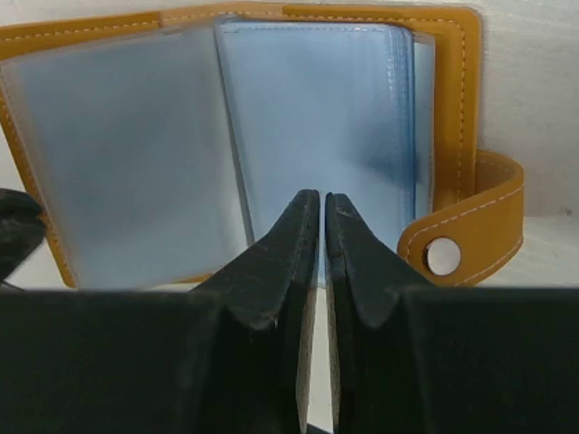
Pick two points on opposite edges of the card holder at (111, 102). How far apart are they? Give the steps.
Real size ≈ 14.6 cm
Edge pixels: (11, 146), (474, 142)
Size in the image = √((474 - 11)² + (146 - 142)²) = 463 px
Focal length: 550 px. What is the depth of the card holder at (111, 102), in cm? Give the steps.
Distance from the camera = focal length × real size / size in the image = 550 × 14.6 / 463 = 17.3 cm
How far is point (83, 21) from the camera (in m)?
0.167
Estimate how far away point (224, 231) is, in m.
0.190
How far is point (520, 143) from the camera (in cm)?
15.0
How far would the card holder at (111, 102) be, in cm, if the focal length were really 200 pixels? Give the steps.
Distance from the camera = focal length × real size / size in the image = 200 × 14.6 / 463 = 6.3 cm
